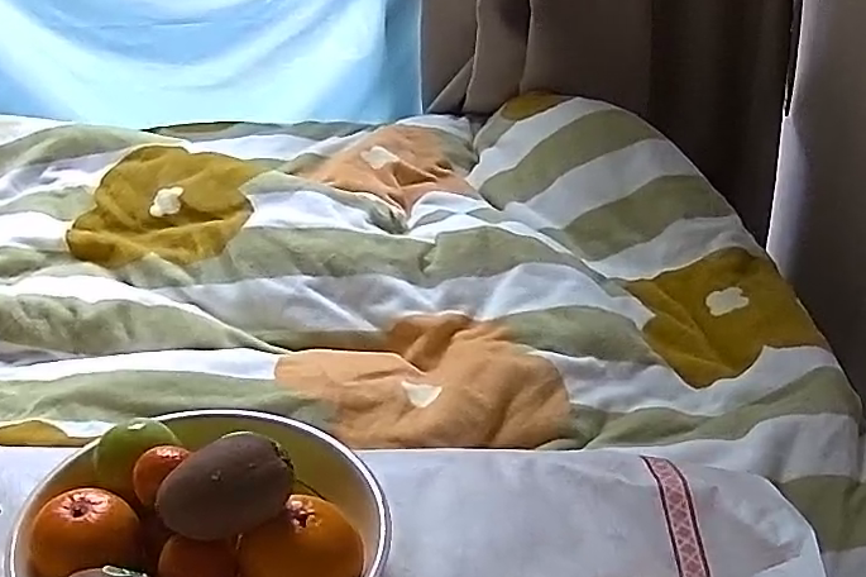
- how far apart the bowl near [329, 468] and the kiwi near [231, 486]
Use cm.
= 10.6
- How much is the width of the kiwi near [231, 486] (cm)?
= 4.5
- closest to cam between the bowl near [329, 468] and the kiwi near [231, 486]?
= kiwi
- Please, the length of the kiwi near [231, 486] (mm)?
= 68
